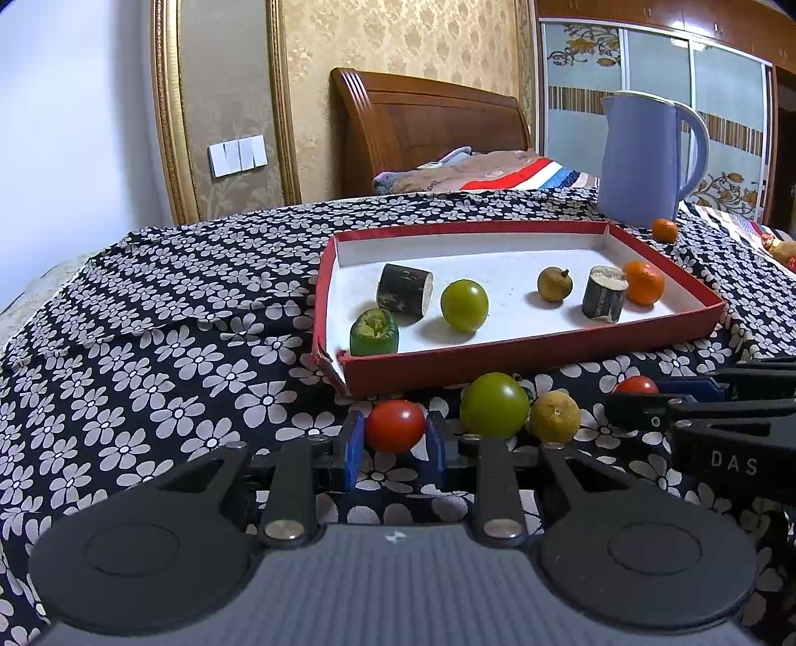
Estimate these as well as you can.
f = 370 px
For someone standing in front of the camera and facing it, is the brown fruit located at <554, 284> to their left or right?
Left.
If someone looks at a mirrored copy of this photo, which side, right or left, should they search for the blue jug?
Left.
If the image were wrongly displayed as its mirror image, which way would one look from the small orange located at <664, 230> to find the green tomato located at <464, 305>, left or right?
Right.
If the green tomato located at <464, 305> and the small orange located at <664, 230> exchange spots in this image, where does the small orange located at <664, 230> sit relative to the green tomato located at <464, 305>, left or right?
Left.
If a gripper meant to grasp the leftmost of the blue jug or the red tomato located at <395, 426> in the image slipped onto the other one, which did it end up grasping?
The blue jug.
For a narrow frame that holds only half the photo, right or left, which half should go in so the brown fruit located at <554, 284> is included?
Right.
